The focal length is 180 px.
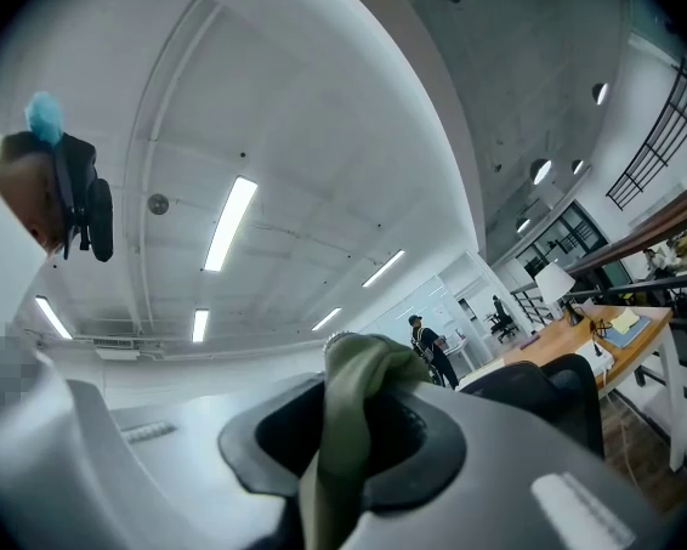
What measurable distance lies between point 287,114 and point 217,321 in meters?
4.461

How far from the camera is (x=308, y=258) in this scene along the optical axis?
3.762 metres

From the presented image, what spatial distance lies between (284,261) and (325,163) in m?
1.989

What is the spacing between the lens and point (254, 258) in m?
3.113

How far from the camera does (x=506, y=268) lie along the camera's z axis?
4.587 metres

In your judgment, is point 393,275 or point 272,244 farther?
point 393,275

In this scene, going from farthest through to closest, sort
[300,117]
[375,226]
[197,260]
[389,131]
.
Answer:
1. [375,226]
2. [197,260]
3. [389,131]
4. [300,117]

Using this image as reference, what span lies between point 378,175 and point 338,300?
3.798m

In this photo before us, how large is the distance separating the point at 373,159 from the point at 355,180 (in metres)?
0.429

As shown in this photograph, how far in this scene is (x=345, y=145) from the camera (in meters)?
2.214

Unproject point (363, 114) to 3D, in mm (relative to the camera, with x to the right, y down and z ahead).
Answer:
(245, -2035, 1899)

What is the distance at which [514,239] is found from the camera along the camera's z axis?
13.632 ft

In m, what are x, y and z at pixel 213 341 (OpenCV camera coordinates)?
(-2.990, 1.506, 3.536)

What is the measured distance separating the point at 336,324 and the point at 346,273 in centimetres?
191.5

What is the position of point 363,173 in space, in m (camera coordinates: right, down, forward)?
(0.314, -1.625, 2.702)

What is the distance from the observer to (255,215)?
8.217ft

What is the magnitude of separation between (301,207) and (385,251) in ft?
8.588

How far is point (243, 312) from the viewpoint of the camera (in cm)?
420.8

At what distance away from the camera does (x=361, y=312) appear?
5.297m

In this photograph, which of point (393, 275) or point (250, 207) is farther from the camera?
point (393, 275)

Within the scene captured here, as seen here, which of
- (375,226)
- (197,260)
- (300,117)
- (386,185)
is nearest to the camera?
(300,117)

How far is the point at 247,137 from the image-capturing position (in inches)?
65.05

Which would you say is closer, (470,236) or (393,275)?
(470,236)
